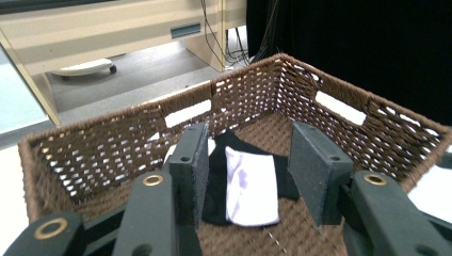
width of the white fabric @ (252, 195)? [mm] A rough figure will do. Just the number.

63

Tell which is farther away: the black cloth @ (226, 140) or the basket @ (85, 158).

black cloth

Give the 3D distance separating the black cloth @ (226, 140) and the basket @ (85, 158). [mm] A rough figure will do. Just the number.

183

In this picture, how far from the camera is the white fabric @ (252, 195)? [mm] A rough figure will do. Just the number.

290

